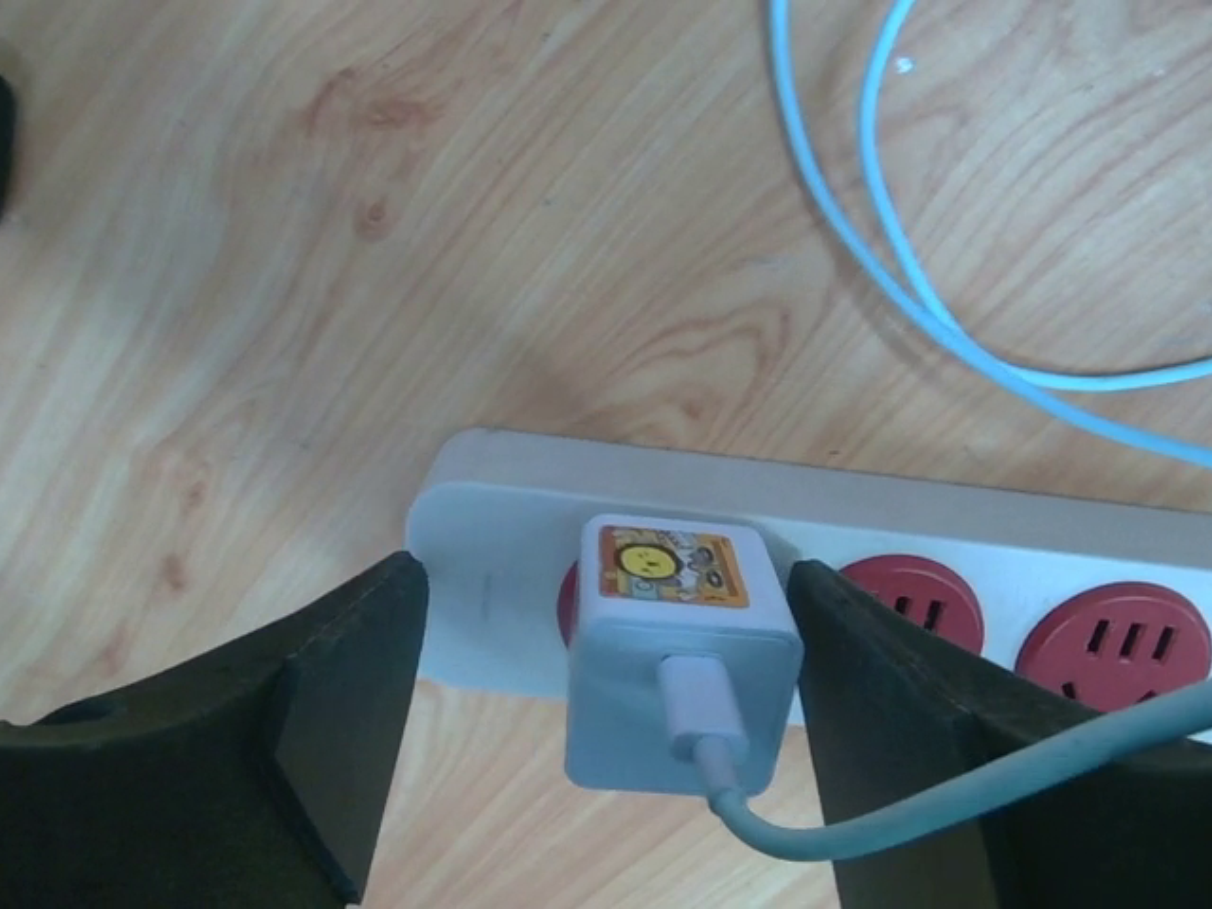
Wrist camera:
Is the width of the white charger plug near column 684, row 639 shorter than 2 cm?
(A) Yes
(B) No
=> (B)
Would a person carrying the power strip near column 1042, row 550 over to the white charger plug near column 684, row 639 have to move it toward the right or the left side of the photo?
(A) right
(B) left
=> (B)
